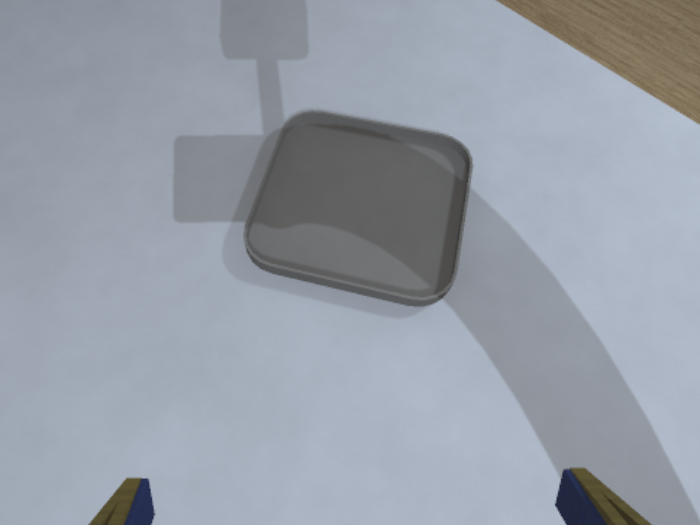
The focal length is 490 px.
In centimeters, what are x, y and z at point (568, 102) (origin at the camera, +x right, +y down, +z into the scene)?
(20.3, -15.0, 48.1)

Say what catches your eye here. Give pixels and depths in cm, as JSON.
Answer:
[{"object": "tray", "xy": [363, 208], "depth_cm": 41.3}]

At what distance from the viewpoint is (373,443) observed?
1.093ft

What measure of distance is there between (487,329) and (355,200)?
0.481 ft

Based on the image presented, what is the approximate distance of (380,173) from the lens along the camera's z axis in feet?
1.410

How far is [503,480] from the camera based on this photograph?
1.078 feet

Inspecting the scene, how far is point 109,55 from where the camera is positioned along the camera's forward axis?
19.02 inches

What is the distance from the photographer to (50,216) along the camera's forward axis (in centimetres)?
39.6

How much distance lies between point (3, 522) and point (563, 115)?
1.788 feet

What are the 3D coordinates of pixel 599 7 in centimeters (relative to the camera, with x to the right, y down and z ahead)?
(76.0, -78.2, 158.6)

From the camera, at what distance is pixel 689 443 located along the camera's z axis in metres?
0.347

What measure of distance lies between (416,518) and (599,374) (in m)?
0.164

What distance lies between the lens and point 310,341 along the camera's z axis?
1.187 feet

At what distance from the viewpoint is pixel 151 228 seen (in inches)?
15.62
